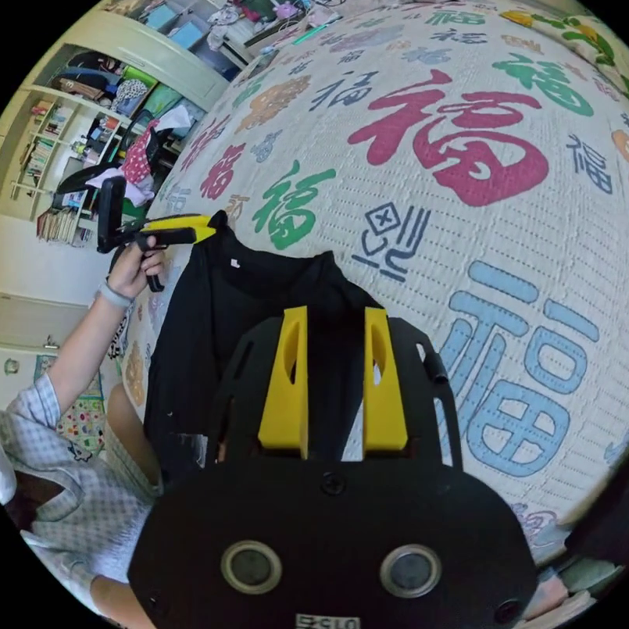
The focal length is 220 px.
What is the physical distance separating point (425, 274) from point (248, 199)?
0.270 metres

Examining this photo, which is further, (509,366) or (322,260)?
(322,260)

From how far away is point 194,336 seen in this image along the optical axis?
0.322 m

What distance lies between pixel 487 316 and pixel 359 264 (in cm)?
11.6

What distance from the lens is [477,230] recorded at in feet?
0.450

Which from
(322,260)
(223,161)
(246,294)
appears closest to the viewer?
(322,260)

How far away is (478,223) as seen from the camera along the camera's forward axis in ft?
0.447

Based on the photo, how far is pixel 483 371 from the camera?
0.420 feet

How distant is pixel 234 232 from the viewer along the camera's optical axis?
297mm

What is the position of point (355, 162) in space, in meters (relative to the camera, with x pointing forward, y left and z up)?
(0.203, -0.041, 0.166)

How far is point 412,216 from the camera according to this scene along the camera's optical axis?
167 millimetres

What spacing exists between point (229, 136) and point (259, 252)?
1.316 ft

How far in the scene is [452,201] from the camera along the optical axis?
0.148 metres

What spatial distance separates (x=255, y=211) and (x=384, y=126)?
0.198 m

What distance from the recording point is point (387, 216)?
17.9 cm

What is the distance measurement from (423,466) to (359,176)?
240mm

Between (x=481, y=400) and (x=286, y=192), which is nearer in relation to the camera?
(x=481, y=400)

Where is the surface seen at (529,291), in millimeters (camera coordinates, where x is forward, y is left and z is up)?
(113, -159, 18)

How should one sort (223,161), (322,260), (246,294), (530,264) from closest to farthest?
(530,264)
(322,260)
(246,294)
(223,161)

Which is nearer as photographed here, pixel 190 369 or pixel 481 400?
pixel 481 400

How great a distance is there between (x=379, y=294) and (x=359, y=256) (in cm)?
4.0

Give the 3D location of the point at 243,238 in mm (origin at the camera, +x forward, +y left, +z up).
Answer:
(283, 98, 103)

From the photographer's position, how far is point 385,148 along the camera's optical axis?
186 mm
